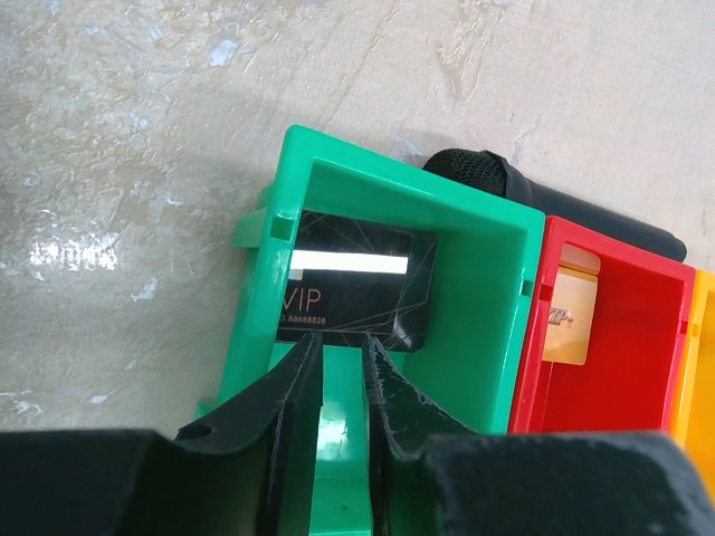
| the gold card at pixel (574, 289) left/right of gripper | right |
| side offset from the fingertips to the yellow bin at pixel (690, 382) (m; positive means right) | +0.19 |
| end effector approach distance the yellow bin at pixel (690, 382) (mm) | 34 |
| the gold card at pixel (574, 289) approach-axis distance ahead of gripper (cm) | 9 |
